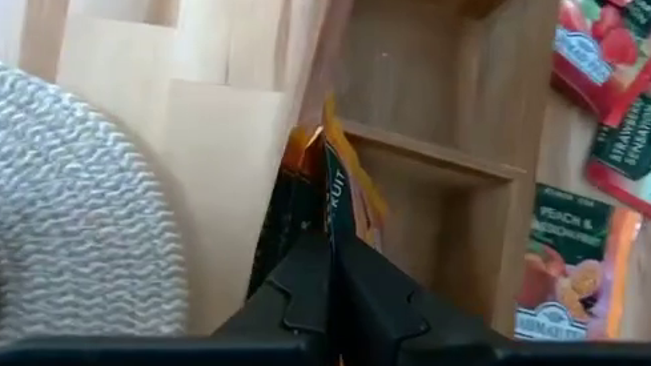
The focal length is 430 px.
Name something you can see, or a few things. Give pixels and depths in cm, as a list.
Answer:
- round white woven mat (43, 200): 14.6 cm

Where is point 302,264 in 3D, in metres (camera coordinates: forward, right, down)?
(0.083, -0.004, 0.015)

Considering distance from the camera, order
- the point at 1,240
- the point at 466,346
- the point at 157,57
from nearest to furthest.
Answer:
the point at 466,346
the point at 1,240
the point at 157,57

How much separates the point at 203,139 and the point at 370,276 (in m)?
0.11

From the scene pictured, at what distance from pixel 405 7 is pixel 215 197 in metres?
0.12

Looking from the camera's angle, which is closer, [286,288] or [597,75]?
[286,288]

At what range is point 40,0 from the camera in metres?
0.16

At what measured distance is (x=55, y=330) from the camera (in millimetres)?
142

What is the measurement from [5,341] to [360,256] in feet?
0.43

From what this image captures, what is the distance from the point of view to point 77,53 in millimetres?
162

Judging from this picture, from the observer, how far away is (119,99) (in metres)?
0.16

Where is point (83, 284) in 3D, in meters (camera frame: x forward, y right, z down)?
(0.145, -0.085, 0.035)

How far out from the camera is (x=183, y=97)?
0.17m

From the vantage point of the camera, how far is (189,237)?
0.16m

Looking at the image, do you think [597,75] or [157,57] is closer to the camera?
[157,57]

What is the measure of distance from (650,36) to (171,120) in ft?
0.72

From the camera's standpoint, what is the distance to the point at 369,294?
0.07 metres

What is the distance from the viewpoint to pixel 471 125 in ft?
0.61
